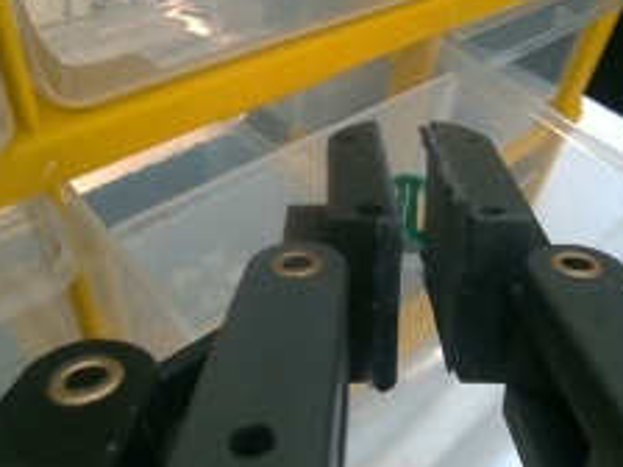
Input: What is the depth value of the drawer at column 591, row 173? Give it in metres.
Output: 0.157 m
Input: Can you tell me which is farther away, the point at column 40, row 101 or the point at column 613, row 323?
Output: the point at column 40, row 101
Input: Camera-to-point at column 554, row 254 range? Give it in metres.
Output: 0.079 m
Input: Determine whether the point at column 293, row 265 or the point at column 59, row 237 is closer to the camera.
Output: the point at column 293, row 265
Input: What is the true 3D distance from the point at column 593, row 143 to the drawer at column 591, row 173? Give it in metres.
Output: 0.008 m
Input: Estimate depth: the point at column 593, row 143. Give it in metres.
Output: 0.156 m
